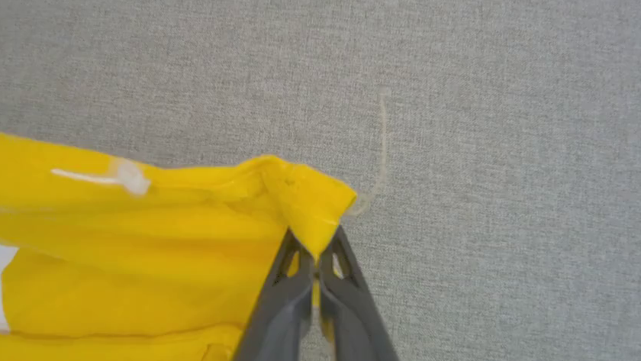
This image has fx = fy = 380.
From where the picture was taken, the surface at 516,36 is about 20 centimetres away.
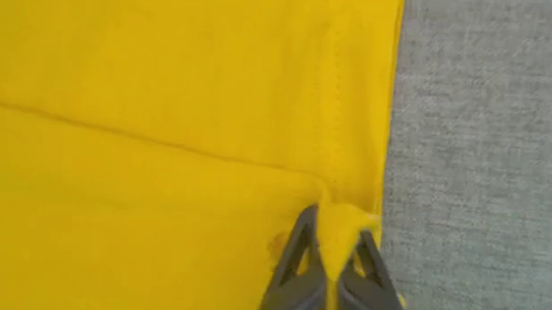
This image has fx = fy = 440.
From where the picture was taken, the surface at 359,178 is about 10 centimetres away.
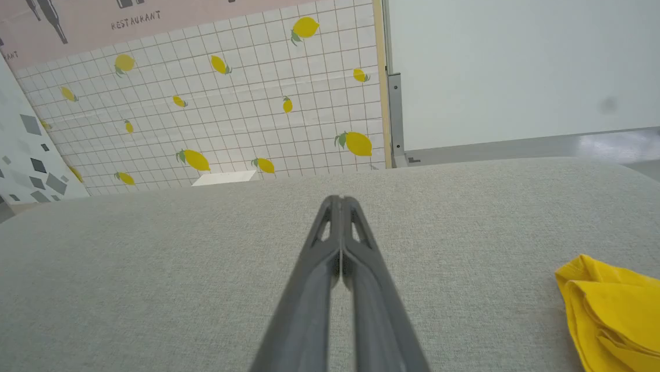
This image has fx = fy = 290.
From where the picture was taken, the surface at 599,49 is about 87 centimetres away.
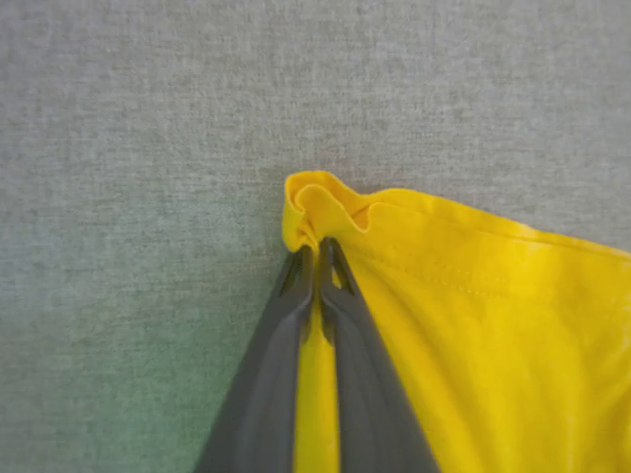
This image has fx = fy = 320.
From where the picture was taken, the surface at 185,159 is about 11 centimetres away.
